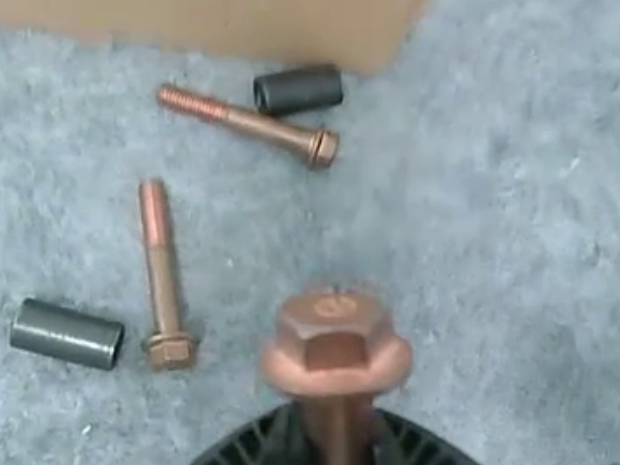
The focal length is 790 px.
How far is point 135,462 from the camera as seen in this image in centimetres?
27.6

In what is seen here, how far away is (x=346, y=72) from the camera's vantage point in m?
0.357

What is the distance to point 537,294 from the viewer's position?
13.05 inches

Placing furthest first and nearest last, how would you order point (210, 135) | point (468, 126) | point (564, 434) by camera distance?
point (468, 126) → point (210, 135) → point (564, 434)

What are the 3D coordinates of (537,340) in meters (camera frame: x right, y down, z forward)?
(0.096, 0.045, 0.323)

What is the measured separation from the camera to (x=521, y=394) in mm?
312

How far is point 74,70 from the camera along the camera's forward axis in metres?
0.332

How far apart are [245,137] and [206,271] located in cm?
6.2

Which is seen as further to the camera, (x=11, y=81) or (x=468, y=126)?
(x=468, y=126)

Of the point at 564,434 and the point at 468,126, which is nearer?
the point at 564,434

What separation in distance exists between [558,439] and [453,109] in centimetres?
15.3

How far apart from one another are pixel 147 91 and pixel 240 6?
0.170 feet

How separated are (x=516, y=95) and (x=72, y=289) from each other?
21.5 centimetres

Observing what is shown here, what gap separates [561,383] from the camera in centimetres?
31.8

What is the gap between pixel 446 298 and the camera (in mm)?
323

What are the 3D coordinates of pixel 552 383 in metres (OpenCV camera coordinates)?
(0.101, 0.063, 0.317)

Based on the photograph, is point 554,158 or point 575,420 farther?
point 554,158

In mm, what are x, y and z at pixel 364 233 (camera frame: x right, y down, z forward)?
(22, 0, 327)

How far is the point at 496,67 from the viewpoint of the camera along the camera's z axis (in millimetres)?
374

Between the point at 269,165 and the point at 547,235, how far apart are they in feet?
0.412

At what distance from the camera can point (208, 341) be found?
298 mm

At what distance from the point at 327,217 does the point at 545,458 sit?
0.132 m

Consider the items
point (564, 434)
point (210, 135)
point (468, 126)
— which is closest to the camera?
point (564, 434)
